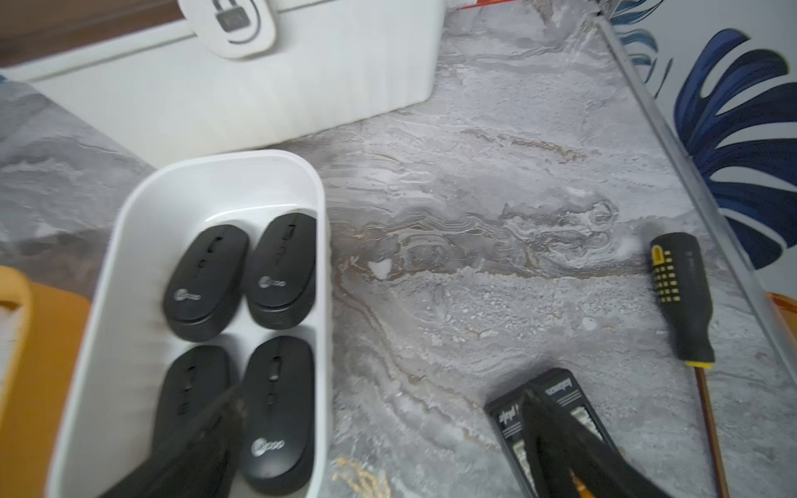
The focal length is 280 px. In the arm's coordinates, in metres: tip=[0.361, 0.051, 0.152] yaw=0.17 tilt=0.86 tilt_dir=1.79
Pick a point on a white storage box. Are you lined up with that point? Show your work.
White storage box: at (181, 102)
Spot straight below the gripper: (396, 382)
Offset right in the picture: about -0.174 m
Offset up in the picture: about 0.195 m
Picture right, in the arm's axes = (cos(yaw), sin(yaw)) = (cos(0.17), sin(0.17)) = (0.986, 0.169)
Picture up, in the arm's axes = (-sin(yaw), cos(yaw)) = (-0.169, 0.986)
Move = offset right * picture right + offset up * picture up = -0.174 * (0.986, 0.169) + 0.195 * (-0.169, 0.986) = (-0.205, 0.163) m
Target = tip + move = (0.361, 0.051) + (-0.205, 0.163) = (0.156, 0.214) m
Distance to move = sqrt((-0.205)^2 + 0.163^2) = 0.262 m
Lined up (within 0.02 m)? 0.262 >= 0.02, so no
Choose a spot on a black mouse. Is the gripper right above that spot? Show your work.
Black mouse: at (280, 270)
Spot straight below the gripper: (396, 382)
Offset right in the picture: about -0.092 m
Offset up in the picture: about 0.077 m
Picture right, in the arm's axes = (cos(yaw), sin(yaw)) = (cos(0.17), sin(0.17)) = (0.986, 0.169)
Picture up, in the arm's axes = (-sin(yaw), cos(yaw)) = (-0.169, 0.986)
Move = offset right * picture right + offset up * picture up = -0.092 * (0.986, 0.169) + 0.077 * (-0.169, 0.986) = (-0.104, 0.060) m
Target = tip + move = (0.361, 0.051) + (-0.104, 0.060) = (0.257, 0.111) m
Distance to move = sqrt((-0.104)^2 + 0.060^2) = 0.120 m
Lined up (within 0.02 m)? 0.120 >= 0.02, so no
